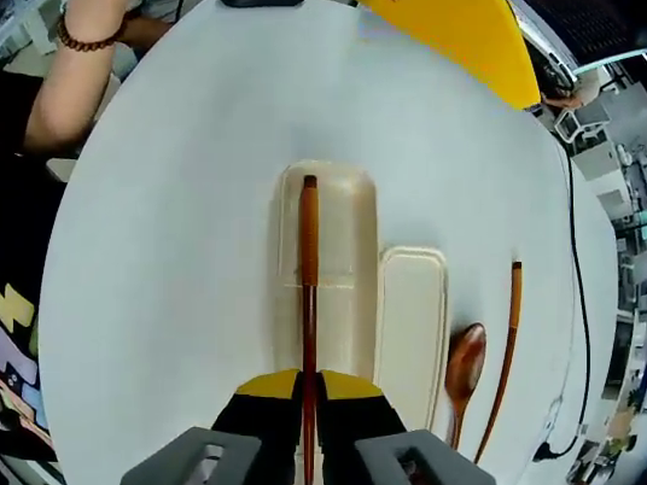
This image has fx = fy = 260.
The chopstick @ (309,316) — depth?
The camera is 12.9 cm from the chopstick @ (309,316).
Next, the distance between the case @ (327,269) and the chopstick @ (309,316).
Best guess: 3.0 cm.
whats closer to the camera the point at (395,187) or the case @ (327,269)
That would be the case @ (327,269).
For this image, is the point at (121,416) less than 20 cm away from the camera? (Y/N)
Y
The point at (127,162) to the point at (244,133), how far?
They're about 8.4 cm apart.
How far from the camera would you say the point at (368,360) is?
I'd say 14.1 cm.
